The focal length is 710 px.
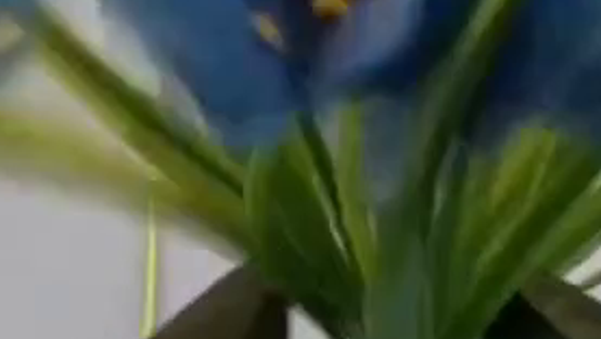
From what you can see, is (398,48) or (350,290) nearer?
(398,48)

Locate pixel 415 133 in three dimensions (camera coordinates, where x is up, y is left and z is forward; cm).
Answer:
(0.4, -1.2, 7.0)

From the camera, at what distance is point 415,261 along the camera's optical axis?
0.269 feet

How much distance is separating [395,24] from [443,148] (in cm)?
1.5

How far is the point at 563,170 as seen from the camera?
7.6 cm

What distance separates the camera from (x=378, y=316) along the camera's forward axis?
88 millimetres

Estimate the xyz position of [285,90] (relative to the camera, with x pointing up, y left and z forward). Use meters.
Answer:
(0.007, 0.001, 0.066)

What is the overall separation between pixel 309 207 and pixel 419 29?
0.087ft

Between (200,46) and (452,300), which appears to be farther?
(452,300)

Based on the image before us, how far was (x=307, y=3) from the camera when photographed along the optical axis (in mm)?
64

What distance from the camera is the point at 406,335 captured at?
90 millimetres

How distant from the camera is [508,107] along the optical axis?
67 millimetres

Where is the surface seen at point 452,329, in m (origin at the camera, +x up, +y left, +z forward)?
(-0.021, -0.020, 0.091)

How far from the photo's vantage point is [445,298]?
0.087 m

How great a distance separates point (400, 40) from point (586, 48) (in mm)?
17

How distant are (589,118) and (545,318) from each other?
0.083 feet

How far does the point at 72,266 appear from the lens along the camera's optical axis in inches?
14.04

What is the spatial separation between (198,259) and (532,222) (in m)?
0.292

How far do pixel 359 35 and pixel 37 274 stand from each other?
1.070ft

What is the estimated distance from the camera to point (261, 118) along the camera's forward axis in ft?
0.220
